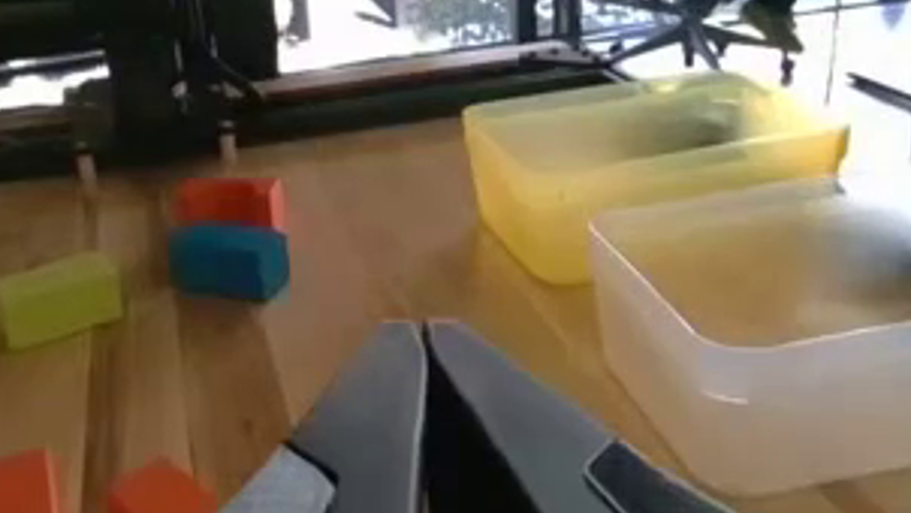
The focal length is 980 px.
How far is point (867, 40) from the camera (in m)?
3.404
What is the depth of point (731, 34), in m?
2.850
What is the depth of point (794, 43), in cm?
288.4
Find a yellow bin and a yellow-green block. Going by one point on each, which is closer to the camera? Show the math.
Yellow bin: at (638, 125), depth ≈ 60.6 cm
Yellow-green block: at (55, 300), depth ≈ 50.3 cm
Depths: 50.3 < 60.6
Closer: yellow-green block
